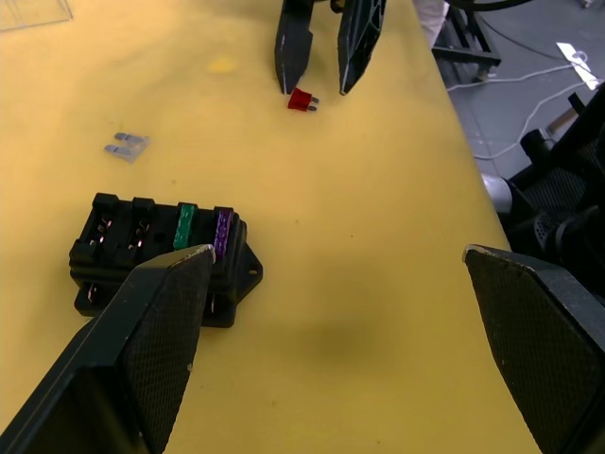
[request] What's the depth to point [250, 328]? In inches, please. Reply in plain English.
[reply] Measured from the camera, point [250, 328] is 6.4 in away.
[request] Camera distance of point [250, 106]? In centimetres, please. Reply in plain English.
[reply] The camera sees point [250, 106] at a depth of 24.1 cm.
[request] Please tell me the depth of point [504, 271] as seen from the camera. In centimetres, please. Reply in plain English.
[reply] The distance from the camera to point [504, 271] is 8.4 cm.
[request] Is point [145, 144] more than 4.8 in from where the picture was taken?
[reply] Yes.
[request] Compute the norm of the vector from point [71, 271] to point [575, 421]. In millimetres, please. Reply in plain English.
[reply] In the real scene, point [71, 271] and point [575, 421] are separated by 157 mm, point to point.
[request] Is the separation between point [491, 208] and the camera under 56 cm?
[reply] Yes.
